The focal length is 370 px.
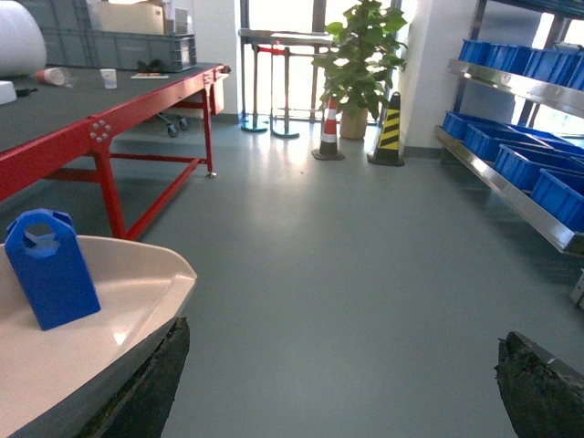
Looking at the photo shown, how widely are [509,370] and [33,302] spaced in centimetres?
31.5

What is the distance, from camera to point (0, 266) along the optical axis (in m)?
0.301

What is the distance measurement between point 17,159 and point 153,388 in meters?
1.200

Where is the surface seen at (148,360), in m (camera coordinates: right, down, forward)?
(-0.033, 0.030, 0.080)

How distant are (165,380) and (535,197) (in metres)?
2.308

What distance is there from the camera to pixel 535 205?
6.288ft

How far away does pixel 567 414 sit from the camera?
72mm

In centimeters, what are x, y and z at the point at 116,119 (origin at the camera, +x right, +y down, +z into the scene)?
(-72.8, -42.6, 145.6)

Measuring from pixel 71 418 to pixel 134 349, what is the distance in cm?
2.2

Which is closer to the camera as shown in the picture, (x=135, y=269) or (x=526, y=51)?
(x=135, y=269)

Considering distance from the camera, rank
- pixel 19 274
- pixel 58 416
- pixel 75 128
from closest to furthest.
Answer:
pixel 58 416 < pixel 19 274 < pixel 75 128

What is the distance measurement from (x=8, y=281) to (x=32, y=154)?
0.940 meters

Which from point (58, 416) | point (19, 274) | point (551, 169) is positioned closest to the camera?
point (58, 416)

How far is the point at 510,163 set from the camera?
2.229m

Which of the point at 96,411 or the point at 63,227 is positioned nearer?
the point at 96,411

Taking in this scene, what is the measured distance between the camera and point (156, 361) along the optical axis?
8.2 centimetres

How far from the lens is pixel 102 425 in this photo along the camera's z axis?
65 millimetres

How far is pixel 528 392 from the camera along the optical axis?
83 millimetres

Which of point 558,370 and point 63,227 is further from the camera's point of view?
point 63,227

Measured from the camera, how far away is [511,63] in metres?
2.248

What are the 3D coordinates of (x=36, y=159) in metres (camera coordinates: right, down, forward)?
(-0.761, -0.192, 1.055)

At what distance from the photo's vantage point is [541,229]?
1.832m

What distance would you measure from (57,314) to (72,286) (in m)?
0.026
